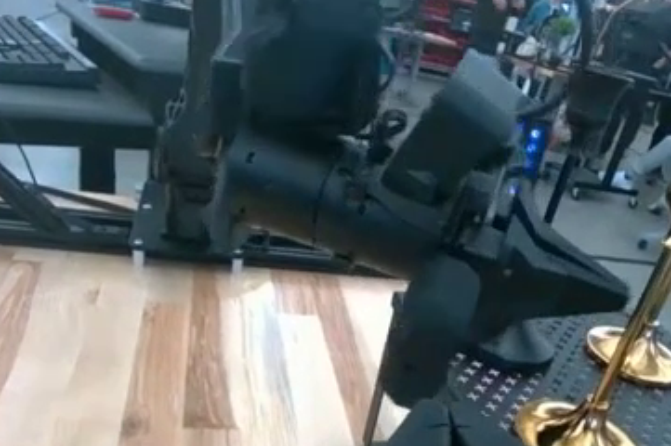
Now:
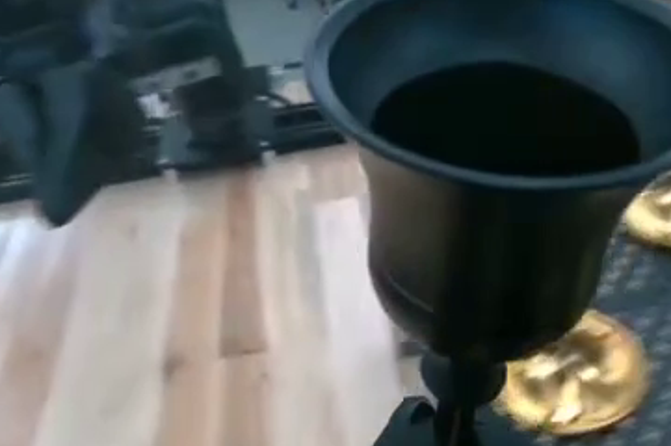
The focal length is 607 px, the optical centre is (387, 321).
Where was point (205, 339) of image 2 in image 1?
[168, 407]
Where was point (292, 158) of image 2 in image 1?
[259, 272]
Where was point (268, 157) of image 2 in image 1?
[238, 264]
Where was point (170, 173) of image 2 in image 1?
[138, 254]
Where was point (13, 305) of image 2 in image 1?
out of view
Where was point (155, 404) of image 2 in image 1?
out of view
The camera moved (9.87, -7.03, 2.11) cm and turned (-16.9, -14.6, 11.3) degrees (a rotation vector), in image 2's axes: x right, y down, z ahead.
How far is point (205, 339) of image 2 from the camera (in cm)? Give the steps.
In image 1: (168, 407)
Lens distortion: small
Corrected for the turn = (168, 407) rotated by (16.9, 14.6, -11.3) degrees = (334, 251)
Parallax in x = 334 - 205 = 129 px
Pixels from centre = 334 - 387 = -53 px
Depth = (focal length * move right - pixels from centre * move ahead) / parallax = (607 * 9.87 - (-53) * 2.11) / 129 = (5991.09 - (-111.83)) / 129 = 6102.92 / 129 = 47.3 cm
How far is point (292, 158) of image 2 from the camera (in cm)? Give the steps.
In image 1: (259, 272)
Lens distortion: small
Corrected for the turn = (259, 272) rotated by (16.9, 14.6, -11.3) degrees = (387, 98)
Parallax in x = 387 - 292 = 95 px
Pixels from centre = 387 - 387 = 0 px
Depth = (focal length * move right - pixels from centre * move ahead) / parallax = (607 * 9.87 - 0 * 2.11) / 95 = (5991.09 - 0) / 95 = 5991.09 / 95 = 63.1 cm
